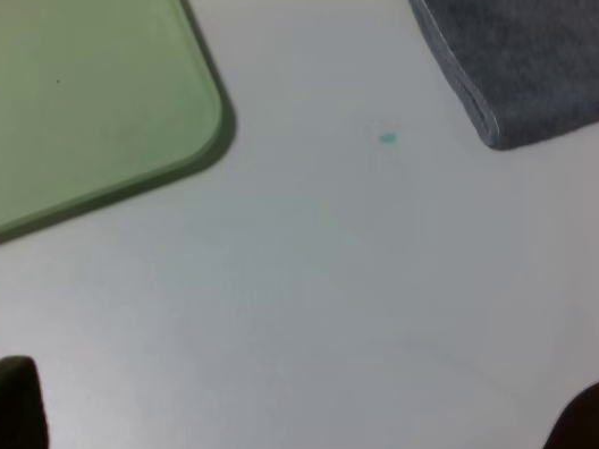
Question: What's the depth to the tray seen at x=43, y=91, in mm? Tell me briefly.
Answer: The tray seen at x=43, y=91 lies at roughly 388 mm from the camera.

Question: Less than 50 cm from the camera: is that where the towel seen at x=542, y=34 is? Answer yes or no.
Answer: yes

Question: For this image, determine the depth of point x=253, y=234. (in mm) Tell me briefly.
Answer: Point x=253, y=234 appears at a camera distance of 343 mm.

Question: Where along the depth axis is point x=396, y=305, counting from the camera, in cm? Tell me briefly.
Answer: The estimated depth of point x=396, y=305 from the camera is 31.7 cm.

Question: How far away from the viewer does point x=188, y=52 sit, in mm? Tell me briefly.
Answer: Point x=188, y=52 lies at roughly 392 mm from the camera.

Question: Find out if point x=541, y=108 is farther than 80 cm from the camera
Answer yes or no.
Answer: no

